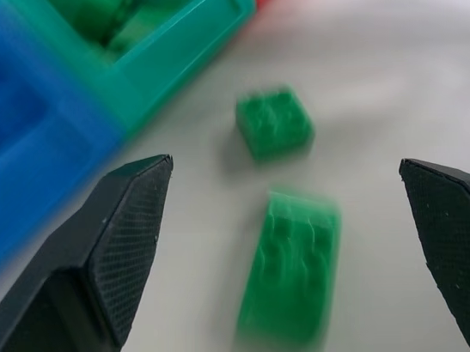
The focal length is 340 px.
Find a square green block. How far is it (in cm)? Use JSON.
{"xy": [285, 306], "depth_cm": 12.7}
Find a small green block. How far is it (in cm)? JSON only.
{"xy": [106, 2], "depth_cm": 21.9}
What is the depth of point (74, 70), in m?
0.140
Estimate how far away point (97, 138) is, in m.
0.145
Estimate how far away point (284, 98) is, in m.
0.188
